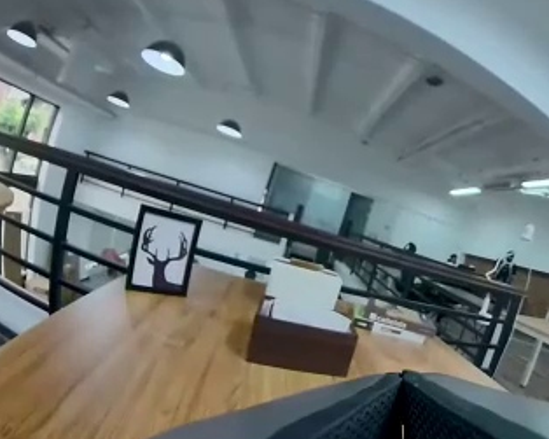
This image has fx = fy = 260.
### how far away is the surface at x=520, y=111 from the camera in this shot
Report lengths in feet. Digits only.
3.7

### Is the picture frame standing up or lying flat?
The picture frame is standing up.

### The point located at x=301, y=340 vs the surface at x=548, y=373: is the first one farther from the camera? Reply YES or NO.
NO

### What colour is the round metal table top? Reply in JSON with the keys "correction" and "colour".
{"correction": "The table top looks like wood, not metal, and has straight edges rather than a round shape.", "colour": "light brown"}

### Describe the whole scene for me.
The view is tilted and shows a wooden table beside a dark railing in a bright, white-walled indoor space. On the table are a framed picture of a deer and some boxes. Dome-shaped lamps hang from the ceiling, and a large window is at the far left.

